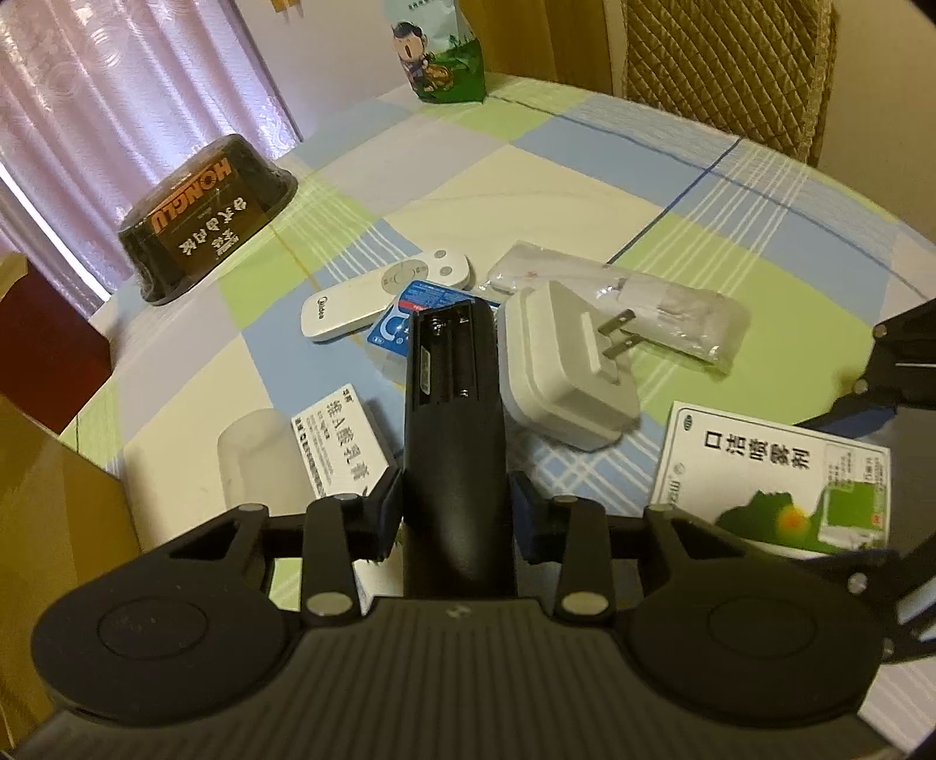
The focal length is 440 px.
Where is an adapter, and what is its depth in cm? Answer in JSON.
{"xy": [567, 383], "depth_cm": 15.9}
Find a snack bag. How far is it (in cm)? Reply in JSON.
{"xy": [437, 45], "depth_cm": 38.1}
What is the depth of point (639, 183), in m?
0.296
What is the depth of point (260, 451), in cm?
24.1
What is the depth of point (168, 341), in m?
0.335
